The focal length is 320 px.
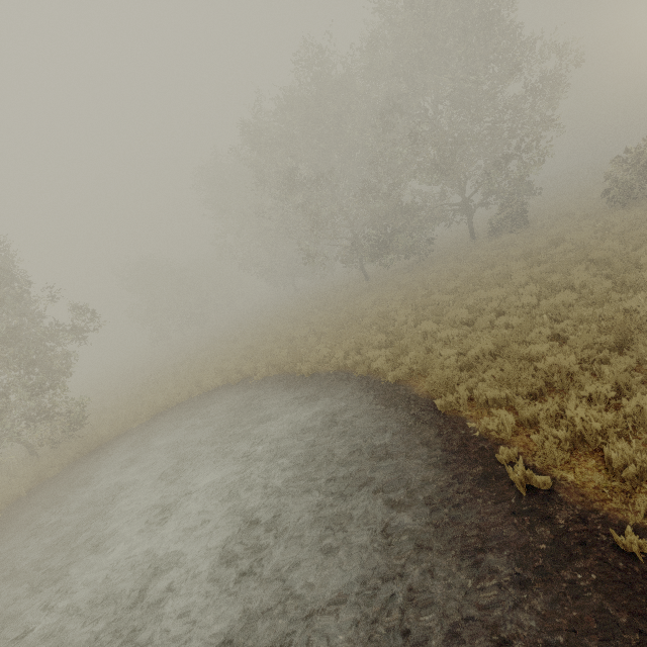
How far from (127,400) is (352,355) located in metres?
15.3

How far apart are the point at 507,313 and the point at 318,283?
108ft

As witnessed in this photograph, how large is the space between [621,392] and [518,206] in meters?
19.8

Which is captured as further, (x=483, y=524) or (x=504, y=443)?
(x=504, y=443)

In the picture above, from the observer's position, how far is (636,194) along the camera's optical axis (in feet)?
53.8

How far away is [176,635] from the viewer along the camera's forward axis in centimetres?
485

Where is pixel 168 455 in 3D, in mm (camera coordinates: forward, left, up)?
(11133, 5340, -4540)

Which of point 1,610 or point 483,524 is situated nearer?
point 483,524

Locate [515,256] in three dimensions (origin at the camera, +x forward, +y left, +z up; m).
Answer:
(16.25, -9.62, 3.38)

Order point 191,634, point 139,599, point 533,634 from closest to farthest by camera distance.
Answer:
point 533,634 < point 191,634 < point 139,599

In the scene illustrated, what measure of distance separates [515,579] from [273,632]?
3159 millimetres

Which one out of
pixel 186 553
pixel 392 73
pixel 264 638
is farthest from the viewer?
pixel 392 73

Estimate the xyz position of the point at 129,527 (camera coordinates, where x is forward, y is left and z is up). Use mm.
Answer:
(8008, 4792, -5042)

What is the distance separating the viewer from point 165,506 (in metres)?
8.23

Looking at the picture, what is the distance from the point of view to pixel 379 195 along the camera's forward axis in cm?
2364

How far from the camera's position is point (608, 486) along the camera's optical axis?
4.27m

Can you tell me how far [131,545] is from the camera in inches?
288

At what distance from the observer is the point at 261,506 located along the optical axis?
22.2 ft

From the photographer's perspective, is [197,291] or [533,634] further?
[197,291]

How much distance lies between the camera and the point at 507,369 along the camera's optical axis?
21.4ft

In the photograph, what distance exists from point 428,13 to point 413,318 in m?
16.8

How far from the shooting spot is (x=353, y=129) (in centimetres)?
2152
